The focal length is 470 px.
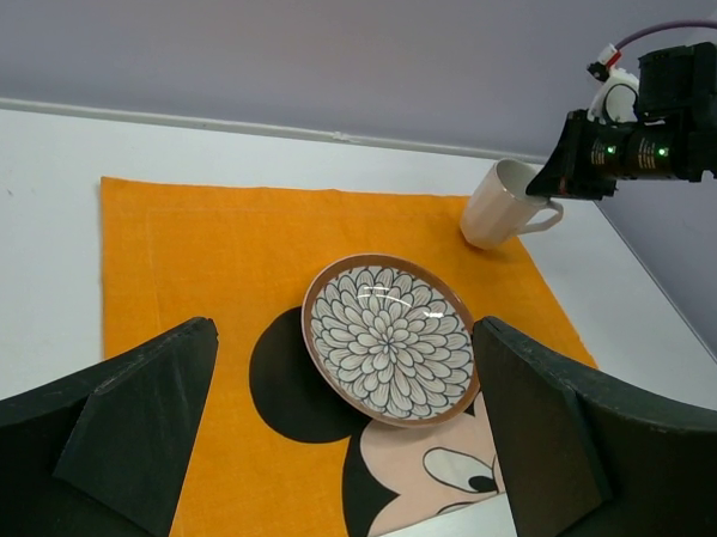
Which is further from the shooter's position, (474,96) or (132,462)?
(474,96)

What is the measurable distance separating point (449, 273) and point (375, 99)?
0.984ft

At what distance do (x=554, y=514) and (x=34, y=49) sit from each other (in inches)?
26.44

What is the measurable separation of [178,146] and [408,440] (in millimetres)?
450

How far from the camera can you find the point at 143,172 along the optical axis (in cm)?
55.2

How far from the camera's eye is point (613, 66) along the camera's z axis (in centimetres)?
51.3

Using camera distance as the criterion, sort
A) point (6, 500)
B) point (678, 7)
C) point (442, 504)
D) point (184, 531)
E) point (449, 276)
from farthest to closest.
point (678, 7) → point (449, 276) → point (442, 504) → point (184, 531) → point (6, 500)

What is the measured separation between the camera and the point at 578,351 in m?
0.613

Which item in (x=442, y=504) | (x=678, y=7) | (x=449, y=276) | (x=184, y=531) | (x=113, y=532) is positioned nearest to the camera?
(x=113, y=532)

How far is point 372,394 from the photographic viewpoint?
463mm

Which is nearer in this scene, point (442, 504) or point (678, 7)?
point (442, 504)

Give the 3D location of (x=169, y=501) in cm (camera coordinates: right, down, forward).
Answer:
(-4.7, 5.8, 11.4)

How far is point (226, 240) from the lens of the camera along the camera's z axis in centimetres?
52.6

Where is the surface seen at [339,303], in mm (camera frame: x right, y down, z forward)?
(-21, 38, 514)

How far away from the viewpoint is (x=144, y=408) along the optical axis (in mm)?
102

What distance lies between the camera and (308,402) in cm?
44.1

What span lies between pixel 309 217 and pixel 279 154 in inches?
4.83

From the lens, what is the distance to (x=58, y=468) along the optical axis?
73 mm

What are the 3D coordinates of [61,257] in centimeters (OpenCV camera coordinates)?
(-28.6, -1.0, 45.0)

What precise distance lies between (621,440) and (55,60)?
677 mm

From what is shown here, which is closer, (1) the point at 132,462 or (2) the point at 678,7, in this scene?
(1) the point at 132,462

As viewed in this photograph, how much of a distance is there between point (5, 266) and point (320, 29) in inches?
17.71

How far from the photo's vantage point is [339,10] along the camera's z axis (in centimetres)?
59.3
